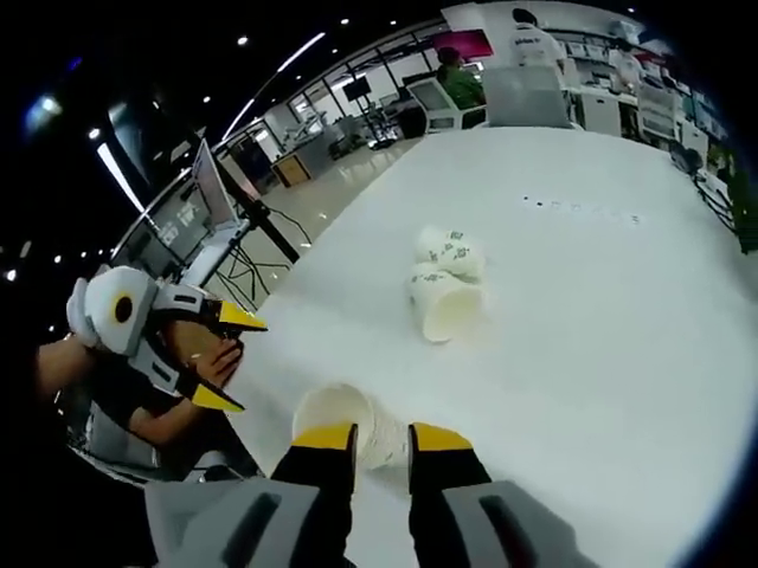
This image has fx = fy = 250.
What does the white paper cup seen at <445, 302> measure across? Approximately 0.087 meters.
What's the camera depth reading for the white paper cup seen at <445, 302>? Approximately 0.267 meters.
